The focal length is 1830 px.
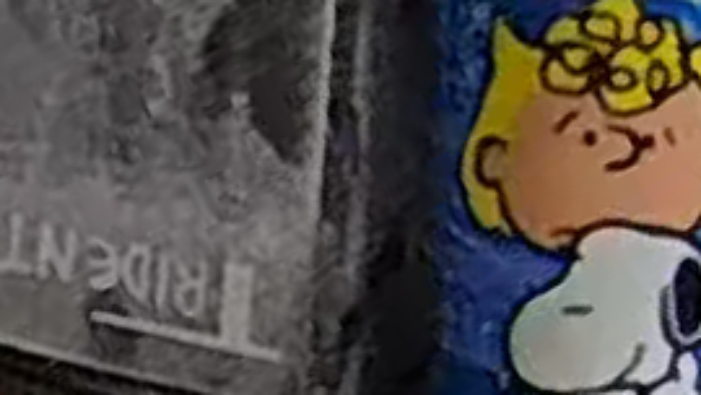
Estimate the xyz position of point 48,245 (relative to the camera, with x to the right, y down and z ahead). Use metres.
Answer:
(-0.068, 0.011, 0.415)

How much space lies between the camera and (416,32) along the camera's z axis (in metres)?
0.363

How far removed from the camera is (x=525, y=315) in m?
0.364

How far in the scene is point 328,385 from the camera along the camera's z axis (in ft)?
1.271

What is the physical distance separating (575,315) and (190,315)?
0.293 feet

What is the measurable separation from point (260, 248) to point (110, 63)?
0.052 meters

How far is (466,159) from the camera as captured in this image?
0.363m

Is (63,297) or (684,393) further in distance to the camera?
(63,297)

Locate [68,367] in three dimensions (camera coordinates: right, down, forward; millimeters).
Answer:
(-64, 39, 418)

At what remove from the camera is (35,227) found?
416 mm

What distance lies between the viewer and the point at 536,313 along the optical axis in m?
0.363

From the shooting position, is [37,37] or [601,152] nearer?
[601,152]

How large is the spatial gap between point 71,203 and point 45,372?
41 mm

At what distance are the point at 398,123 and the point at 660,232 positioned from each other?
57mm

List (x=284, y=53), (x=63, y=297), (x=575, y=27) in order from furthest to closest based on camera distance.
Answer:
(x=63, y=297)
(x=284, y=53)
(x=575, y=27)

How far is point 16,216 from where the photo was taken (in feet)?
1.367

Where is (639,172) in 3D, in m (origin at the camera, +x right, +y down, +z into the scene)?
(0.055, -0.005, 0.349)

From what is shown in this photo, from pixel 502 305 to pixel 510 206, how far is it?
0.069 ft

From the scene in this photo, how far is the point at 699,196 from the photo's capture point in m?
0.350

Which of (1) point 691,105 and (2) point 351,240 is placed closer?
(1) point 691,105

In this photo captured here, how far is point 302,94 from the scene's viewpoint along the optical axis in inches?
14.86

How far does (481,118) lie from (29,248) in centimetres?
11.7

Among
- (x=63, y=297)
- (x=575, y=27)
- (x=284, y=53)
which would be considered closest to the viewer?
(x=575, y=27)
